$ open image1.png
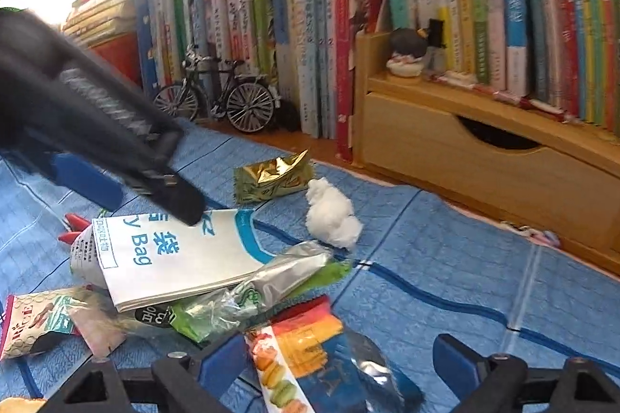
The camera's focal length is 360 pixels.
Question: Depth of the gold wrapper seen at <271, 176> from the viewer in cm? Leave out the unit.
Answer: 27.6

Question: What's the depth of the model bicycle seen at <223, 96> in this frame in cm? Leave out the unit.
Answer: 39.4

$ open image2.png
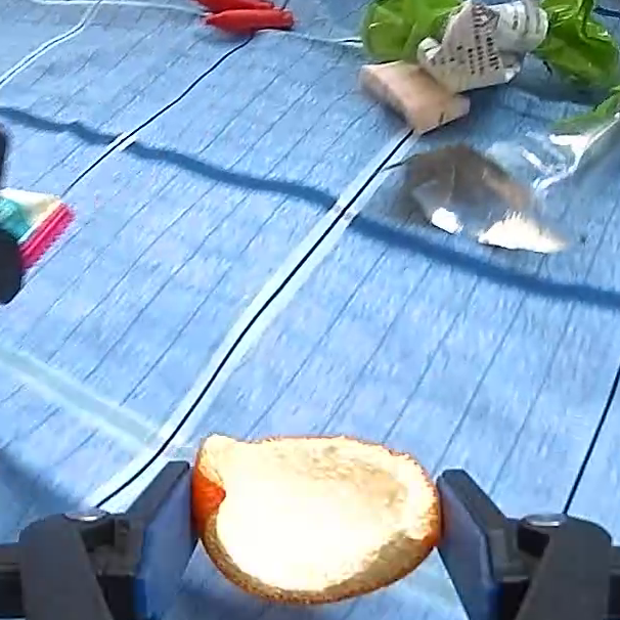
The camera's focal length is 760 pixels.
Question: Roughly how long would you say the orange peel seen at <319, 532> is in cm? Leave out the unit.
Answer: 4.0

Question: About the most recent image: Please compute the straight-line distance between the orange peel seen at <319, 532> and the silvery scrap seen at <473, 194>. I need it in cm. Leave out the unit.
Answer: 17.1

